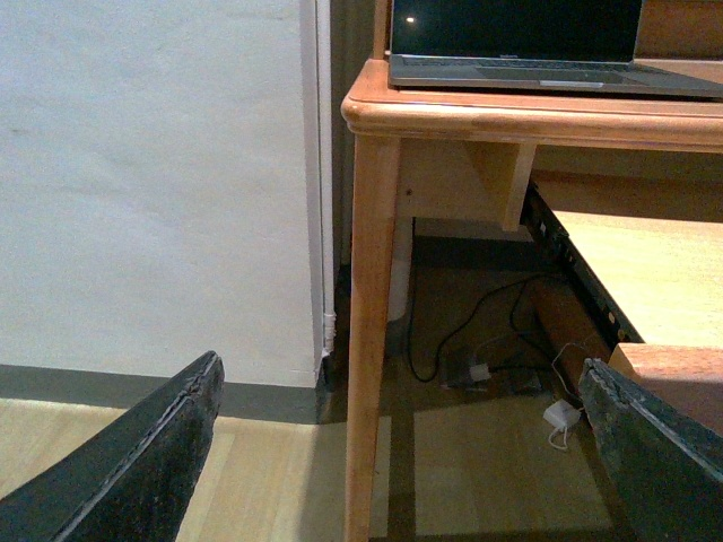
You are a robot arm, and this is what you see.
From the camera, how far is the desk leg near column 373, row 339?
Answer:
468 millimetres
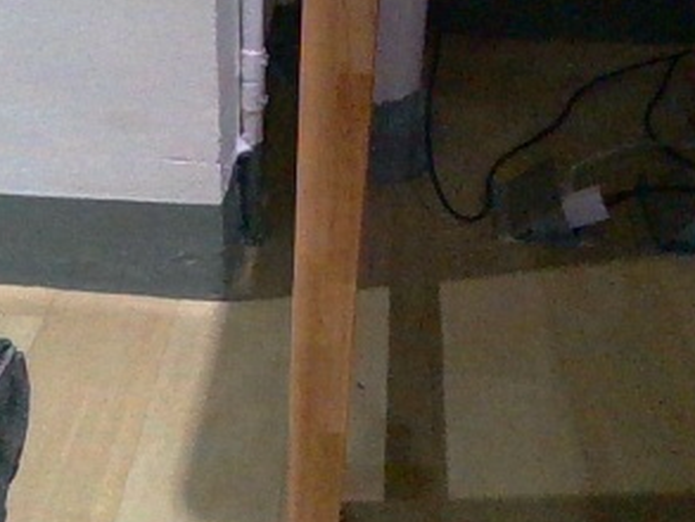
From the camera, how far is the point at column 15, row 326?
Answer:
886 millimetres
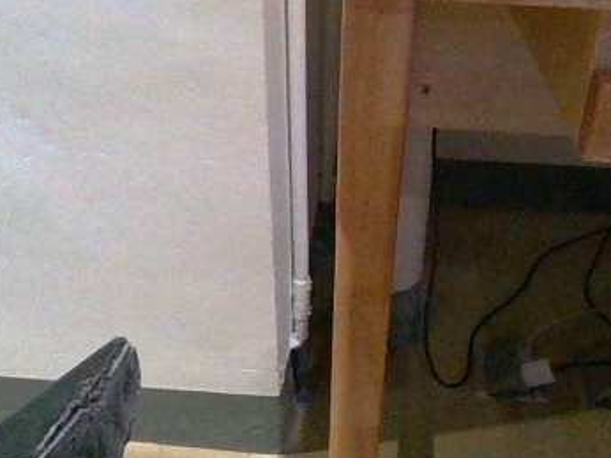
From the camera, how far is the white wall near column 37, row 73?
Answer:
713 millimetres
